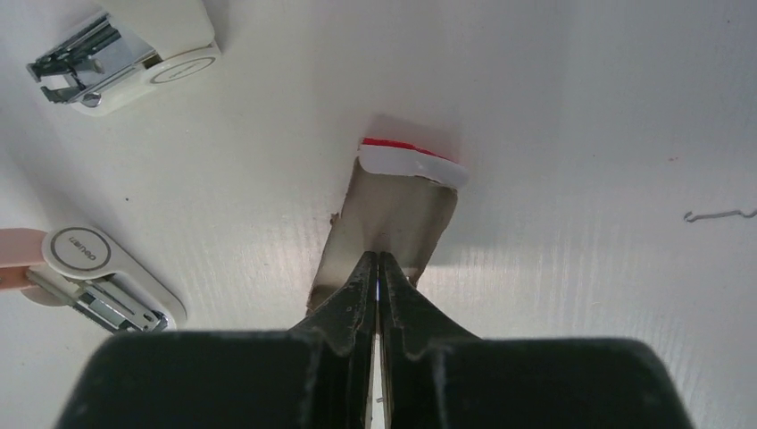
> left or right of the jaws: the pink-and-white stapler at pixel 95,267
left
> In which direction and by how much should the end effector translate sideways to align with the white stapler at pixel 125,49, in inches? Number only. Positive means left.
3.2
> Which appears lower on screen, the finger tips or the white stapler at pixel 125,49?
the finger tips
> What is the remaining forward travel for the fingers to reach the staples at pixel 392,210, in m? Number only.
0.007
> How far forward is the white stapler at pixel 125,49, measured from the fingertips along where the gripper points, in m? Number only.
0.038
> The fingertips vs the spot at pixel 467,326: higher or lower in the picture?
higher
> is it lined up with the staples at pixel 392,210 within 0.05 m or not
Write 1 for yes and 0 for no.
1
